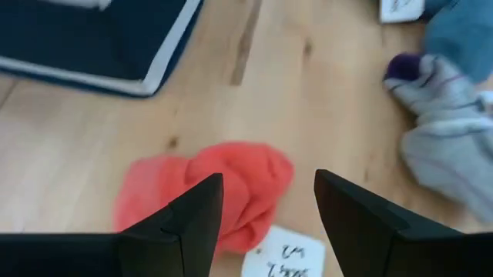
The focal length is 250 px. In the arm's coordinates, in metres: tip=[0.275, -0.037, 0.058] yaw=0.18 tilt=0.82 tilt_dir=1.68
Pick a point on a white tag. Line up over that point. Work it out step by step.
White tag: pixel (288, 255)
Going straight down, the gripper lands at: (260, 206)
Offset right in the image ≈ 0.019 m
Offset up in the image ≈ -0.027 m
Image right, in the arm's axes = (cos(yaw), sin(yaw)) = (cos(0.18), sin(0.18)) = (0.984, 0.179)
Image up, in the arm's axes = (-sin(yaw), cos(yaw)) = (-0.179, 0.984)
Move = offset right × image right + offset up × image up = 0.019 × (0.984, 0.179) + (-0.027) × (-0.179, 0.984) = (0.024, -0.023) m
Target = tip + move = (0.275, -0.037) + (0.024, -0.023) = (0.299, -0.060) m
Distance to move = √(0.024² + (-0.023)²) = 0.033 m
Already lined up (within 0.02 m)? 0.033 ≥ 0.02, so no
